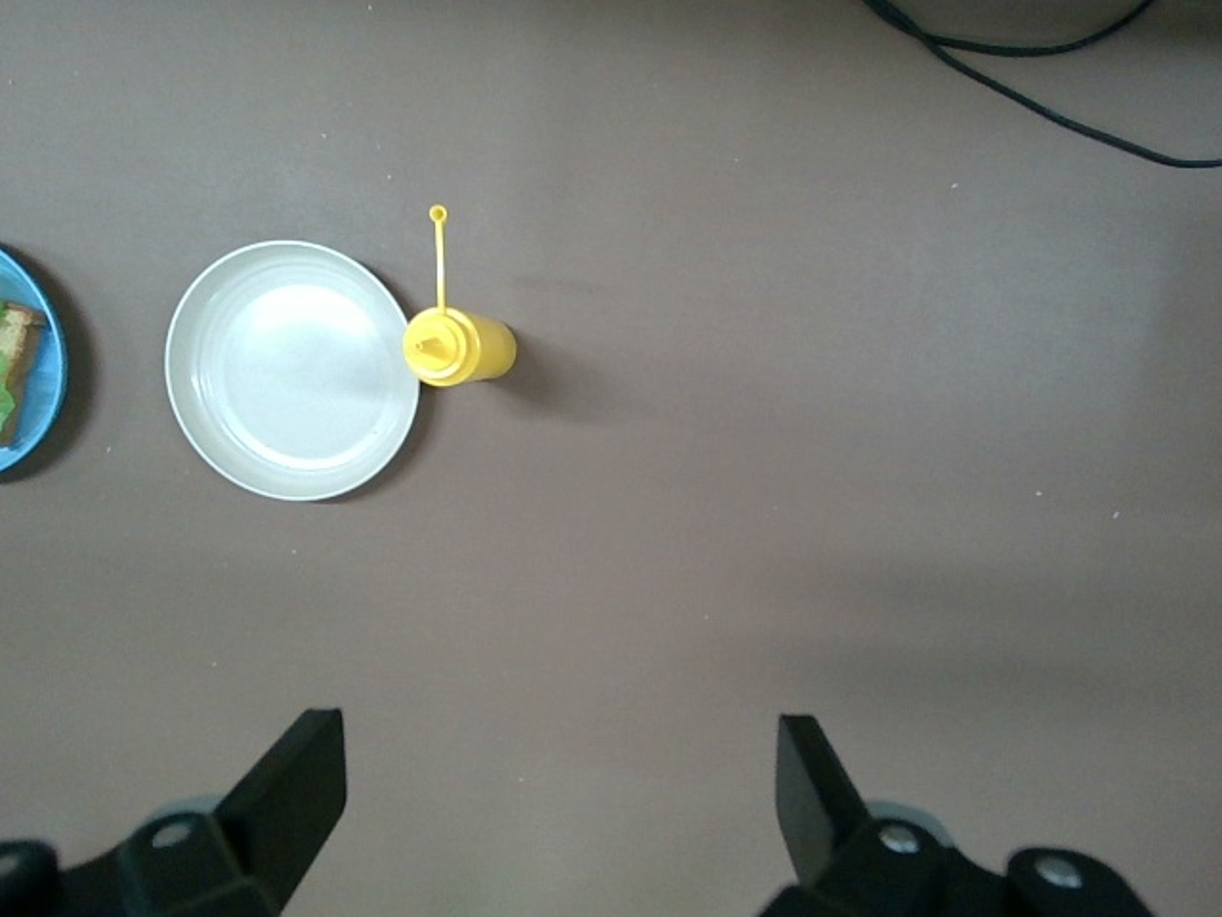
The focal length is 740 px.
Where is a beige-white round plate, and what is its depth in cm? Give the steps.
Pixel: (294, 392)
Edges: (266, 244), (314, 499)
Apparent size = √((314 − 266)² + (499 − 244)²) = 259 px
Physical size ≈ 19.8 cm
Distance = focal length × physical size / apparent size = 740 × 19.8 / 259 = 56.6 cm
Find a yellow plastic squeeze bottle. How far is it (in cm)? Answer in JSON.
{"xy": [451, 344], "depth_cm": 43.6}
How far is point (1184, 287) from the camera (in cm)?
55.5
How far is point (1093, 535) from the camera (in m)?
0.580
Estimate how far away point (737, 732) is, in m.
0.611
